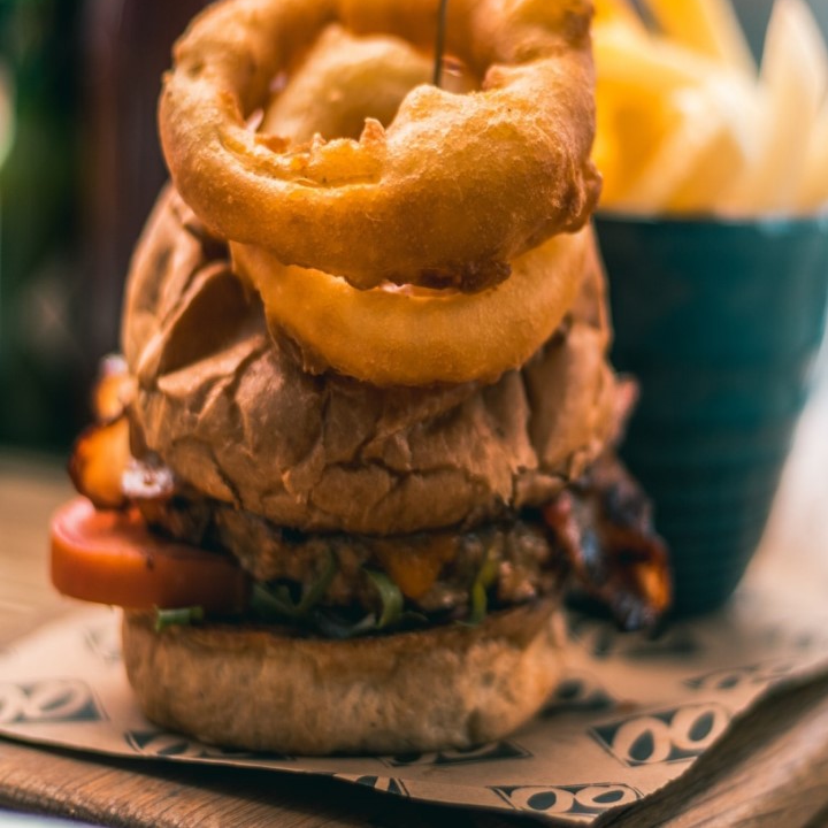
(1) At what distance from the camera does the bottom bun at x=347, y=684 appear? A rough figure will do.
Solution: Approx. 18 in
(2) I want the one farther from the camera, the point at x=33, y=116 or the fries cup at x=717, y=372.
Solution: The point at x=33, y=116
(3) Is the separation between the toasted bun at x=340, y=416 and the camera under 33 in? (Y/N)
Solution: Y
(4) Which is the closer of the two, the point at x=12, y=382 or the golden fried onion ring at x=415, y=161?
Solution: The golden fried onion ring at x=415, y=161
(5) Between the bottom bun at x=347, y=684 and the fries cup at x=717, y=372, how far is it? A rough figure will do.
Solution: Approx. 7 in
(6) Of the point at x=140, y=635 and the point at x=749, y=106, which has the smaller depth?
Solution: The point at x=140, y=635
